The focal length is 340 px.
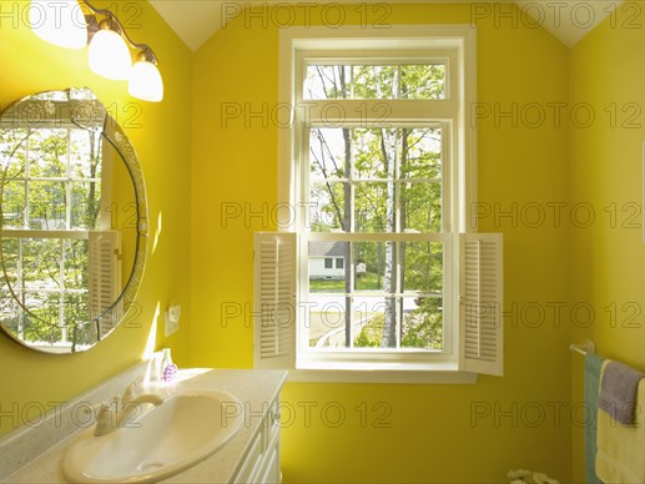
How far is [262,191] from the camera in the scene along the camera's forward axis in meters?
1.63

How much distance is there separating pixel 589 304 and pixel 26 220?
201 cm

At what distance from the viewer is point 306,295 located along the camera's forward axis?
5.62 feet

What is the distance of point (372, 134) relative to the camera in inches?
66.2

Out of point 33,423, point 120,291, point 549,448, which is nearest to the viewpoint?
point 33,423

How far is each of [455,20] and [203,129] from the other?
1306 millimetres

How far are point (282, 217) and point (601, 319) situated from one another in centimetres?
146

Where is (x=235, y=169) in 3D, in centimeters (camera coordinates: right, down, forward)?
(-42, -35, 165)

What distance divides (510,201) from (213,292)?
4.86 feet

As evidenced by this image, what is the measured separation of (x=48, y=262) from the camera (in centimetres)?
90

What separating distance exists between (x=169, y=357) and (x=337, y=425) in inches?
32.7

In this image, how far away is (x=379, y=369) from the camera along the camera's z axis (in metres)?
1.56

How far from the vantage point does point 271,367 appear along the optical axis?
60.1 inches

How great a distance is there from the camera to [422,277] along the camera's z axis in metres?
1.66

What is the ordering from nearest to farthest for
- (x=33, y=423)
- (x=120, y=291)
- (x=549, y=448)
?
(x=33, y=423) < (x=120, y=291) < (x=549, y=448)

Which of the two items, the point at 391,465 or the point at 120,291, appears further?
the point at 391,465

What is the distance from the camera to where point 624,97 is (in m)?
1.24

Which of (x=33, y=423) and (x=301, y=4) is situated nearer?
(x=33, y=423)

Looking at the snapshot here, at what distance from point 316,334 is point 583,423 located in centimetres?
128

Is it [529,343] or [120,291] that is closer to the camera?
[120,291]

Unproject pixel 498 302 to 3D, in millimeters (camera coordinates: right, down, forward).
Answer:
(778, 267, 1438)

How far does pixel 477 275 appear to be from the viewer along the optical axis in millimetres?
1458

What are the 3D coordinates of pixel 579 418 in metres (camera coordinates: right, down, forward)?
(1.18, 0.81, 1.47)
